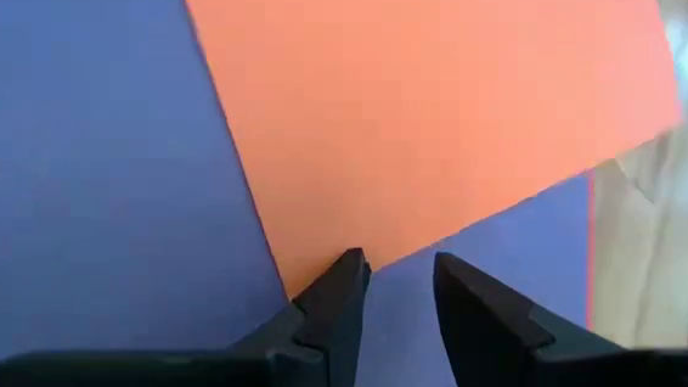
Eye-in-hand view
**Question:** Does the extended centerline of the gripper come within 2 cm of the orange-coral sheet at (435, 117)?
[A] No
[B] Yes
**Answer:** A

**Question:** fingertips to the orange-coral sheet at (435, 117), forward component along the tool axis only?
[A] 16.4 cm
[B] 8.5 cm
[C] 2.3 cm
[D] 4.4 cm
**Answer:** C

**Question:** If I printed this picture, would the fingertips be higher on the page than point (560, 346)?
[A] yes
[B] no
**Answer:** A

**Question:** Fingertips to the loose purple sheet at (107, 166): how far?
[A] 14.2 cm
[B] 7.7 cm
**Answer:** B

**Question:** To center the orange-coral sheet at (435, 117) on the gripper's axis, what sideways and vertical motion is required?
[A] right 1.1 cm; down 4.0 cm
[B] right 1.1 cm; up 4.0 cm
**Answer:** B

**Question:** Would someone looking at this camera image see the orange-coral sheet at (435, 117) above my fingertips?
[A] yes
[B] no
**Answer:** A

